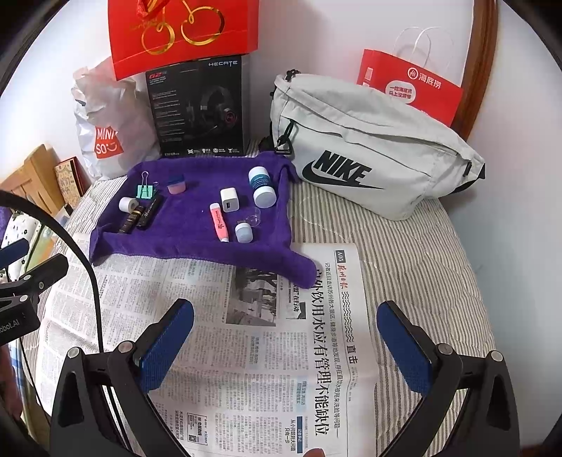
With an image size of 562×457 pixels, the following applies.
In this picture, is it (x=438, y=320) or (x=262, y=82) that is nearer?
(x=438, y=320)

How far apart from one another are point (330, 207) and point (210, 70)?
1.148ft

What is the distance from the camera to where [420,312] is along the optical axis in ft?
0.849

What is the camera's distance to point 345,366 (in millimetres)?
209

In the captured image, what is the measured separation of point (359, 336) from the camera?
235mm

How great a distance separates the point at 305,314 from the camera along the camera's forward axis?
25.3 cm

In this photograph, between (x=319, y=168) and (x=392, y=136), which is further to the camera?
(x=319, y=168)

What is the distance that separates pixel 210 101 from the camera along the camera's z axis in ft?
1.137

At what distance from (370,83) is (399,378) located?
19.25 inches

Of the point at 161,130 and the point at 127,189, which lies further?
the point at 161,130

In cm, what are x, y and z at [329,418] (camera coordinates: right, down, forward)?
(4.7, 19.5, 17.4)

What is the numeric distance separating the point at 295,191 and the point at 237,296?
0.220 metres

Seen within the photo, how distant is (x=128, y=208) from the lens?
311 mm

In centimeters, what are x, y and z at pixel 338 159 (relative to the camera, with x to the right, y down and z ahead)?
(8.2, -13.1, 32.4)

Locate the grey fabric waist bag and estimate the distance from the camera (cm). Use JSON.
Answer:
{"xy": [368, 148], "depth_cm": 30.2}

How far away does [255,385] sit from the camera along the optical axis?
0.193 meters

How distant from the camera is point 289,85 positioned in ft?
0.952

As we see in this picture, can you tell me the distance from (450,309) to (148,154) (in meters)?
0.696
